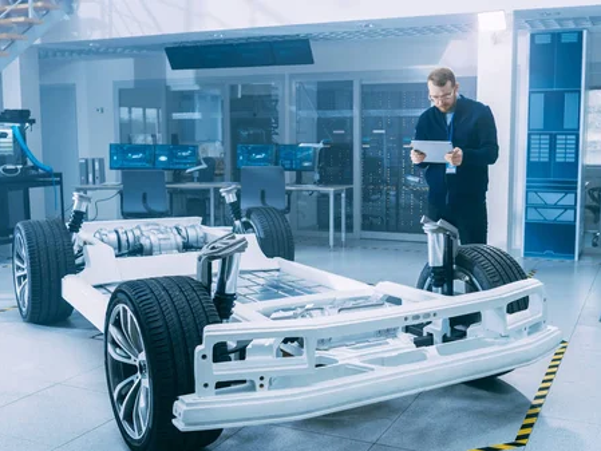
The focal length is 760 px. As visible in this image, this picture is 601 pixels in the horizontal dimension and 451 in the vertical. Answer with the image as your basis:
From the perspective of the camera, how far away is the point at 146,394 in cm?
301

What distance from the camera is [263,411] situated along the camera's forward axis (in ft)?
8.67

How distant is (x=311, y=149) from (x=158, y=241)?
14.1 feet

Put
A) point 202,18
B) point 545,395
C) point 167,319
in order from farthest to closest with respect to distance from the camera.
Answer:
1. point 202,18
2. point 545,395
3. point 167,319

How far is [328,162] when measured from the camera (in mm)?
10345

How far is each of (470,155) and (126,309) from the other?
2.03 m

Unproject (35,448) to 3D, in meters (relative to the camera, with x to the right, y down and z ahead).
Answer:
(-1.10, 0.93, 3.22)

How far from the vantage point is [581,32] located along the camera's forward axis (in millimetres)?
7868

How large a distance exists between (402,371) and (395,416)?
70cm

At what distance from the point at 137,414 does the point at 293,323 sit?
2.64ft

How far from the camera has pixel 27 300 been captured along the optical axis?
17.3 feet

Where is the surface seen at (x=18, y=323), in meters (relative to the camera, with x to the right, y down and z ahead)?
(-2.00, 0.69, 5.47)

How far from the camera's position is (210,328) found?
2723mm

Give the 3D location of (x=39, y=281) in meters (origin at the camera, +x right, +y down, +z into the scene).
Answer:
(-1.73, 0.37, 5.12)

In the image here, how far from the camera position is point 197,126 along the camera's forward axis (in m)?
11.3

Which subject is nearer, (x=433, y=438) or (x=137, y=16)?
(x=433, y=438)

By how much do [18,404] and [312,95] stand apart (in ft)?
24.1

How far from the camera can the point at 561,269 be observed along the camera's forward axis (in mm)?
7596

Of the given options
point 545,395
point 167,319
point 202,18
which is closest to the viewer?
point 167,319

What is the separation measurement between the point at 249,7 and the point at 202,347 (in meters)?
6.22

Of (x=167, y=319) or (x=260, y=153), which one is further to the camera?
(x=260, y=153)

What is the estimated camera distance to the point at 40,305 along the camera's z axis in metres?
5.22

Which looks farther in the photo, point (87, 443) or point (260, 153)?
point (260, 153)
